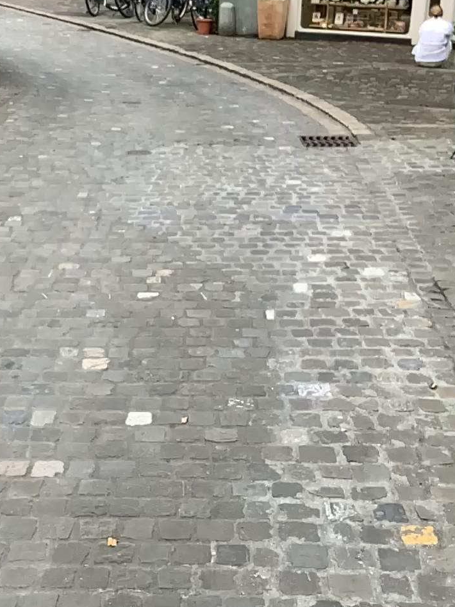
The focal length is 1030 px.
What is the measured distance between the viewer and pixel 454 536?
267 centimetres

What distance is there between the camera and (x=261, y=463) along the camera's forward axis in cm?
301

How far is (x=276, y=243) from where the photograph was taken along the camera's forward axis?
195 inches

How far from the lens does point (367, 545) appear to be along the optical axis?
2624mm

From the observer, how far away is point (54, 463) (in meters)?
2.98

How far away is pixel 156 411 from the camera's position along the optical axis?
331cm

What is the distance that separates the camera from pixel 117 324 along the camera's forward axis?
3977 mm

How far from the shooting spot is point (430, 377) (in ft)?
11.7

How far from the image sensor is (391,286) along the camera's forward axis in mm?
4395
